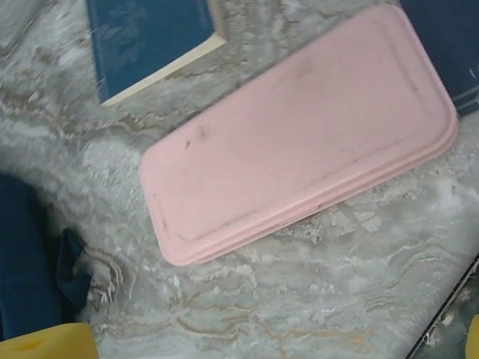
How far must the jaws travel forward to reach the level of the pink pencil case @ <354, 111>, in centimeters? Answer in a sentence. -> Measured along the approach axis, the fingertips are short of the pink pencil case @ <354, 111> by 14.6 cm.
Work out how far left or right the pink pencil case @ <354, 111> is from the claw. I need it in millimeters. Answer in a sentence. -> To line the gripper up with the pink pencil case @ <354, 111>, it needs to move 40 mm right.
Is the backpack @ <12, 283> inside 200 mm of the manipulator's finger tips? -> No.
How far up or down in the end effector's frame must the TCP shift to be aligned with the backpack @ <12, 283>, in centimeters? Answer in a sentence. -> The gripper's vertical error to the backpack @ <12, 283>, expressed in its own frame, is 12.3 cm down.
